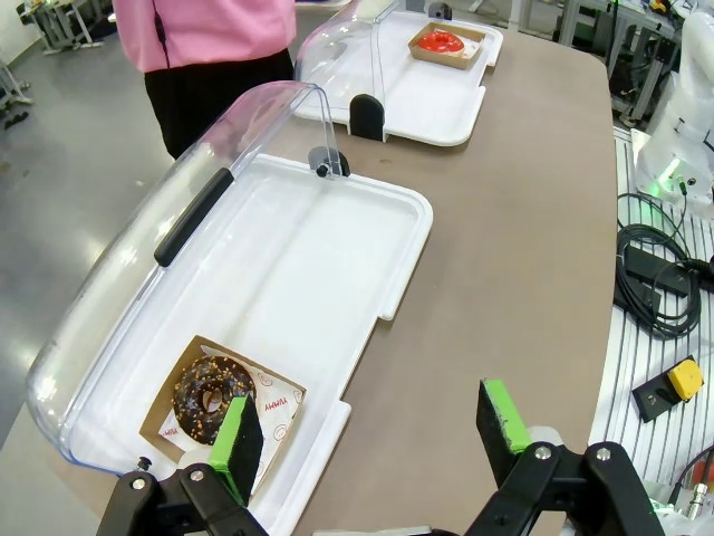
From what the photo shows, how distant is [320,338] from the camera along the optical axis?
435 mm

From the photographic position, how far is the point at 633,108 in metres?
1.75

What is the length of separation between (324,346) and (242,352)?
9.2 cm

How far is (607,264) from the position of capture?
466 mm

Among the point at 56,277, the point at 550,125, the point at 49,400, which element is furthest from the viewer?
the point at 56,277

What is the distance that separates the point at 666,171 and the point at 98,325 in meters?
0.98

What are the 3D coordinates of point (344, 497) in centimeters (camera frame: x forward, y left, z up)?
(35.2, 1.2, -21.7)

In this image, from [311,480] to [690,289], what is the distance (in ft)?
2.37

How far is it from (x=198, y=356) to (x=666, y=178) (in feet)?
3.03

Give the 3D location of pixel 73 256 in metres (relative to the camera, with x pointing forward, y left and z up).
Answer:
(1.677, 1.418, 0.087)

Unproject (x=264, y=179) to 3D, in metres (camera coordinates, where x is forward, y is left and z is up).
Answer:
(0.565, 0.132, 0.136)

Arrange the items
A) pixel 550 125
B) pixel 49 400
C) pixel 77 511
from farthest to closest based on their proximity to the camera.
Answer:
pixel 550 125 → pixel 77 511 → pixel 49 400

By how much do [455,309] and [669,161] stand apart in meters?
0.65

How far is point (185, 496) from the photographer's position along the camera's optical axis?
8.6 centimetres

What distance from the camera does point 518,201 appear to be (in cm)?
52.5

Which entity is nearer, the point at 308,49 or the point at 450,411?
the point at 450,411

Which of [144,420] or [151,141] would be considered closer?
[144,420]

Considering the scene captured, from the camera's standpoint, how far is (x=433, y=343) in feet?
1.41

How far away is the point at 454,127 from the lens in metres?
0.59

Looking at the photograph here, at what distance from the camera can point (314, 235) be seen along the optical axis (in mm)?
508

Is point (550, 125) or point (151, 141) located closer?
point (550, 125)

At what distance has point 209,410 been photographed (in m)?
0.38

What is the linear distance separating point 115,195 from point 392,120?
6.123 ft
